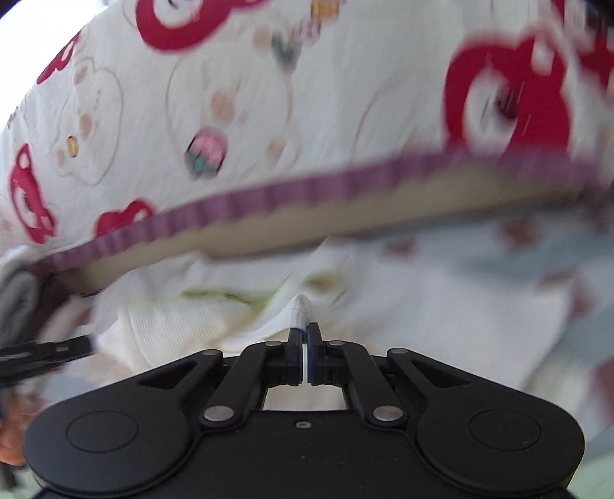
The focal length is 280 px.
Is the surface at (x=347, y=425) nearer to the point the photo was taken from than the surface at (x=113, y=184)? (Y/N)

Y

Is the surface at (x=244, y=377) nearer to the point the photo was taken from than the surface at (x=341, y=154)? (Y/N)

Y

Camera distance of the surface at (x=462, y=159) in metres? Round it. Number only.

0.34

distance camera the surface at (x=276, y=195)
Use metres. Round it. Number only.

0.41

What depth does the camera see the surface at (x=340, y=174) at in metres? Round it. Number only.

0.38

